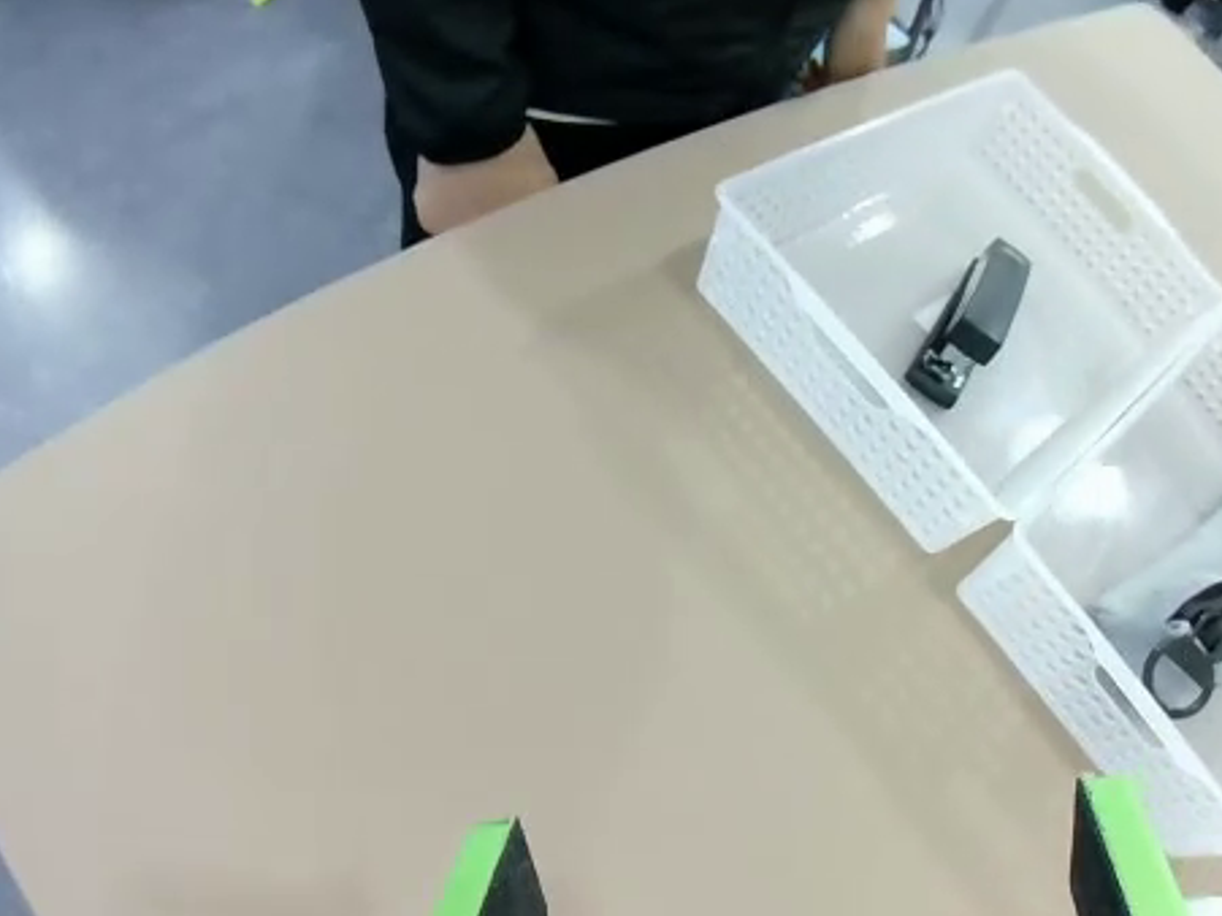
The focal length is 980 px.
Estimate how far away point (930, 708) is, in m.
0.468
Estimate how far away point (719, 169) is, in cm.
56.4
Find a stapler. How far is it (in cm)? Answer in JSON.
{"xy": [974, 323], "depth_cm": 50.3}
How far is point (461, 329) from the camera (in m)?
0.467
